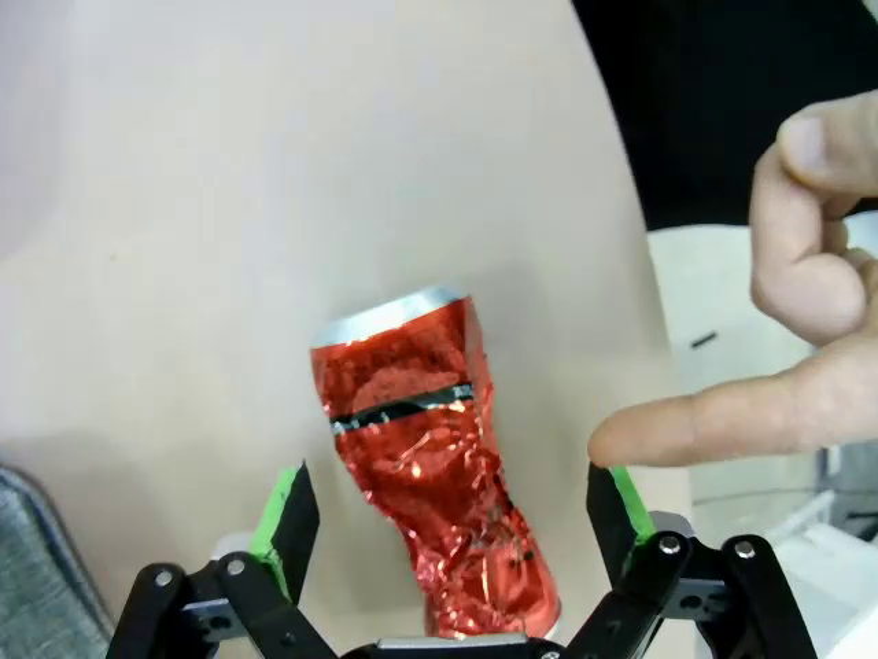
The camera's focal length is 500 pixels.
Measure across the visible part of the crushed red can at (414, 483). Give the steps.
Real size: about 4.1 cm
Edges: (366, 498), (500, 458)
Size in pixels = sqrt((500 - 366)^2 + (498 - 458)^2) = 140 px
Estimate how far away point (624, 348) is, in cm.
19.1
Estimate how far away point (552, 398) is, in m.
0.188
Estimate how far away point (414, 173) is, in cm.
17.6
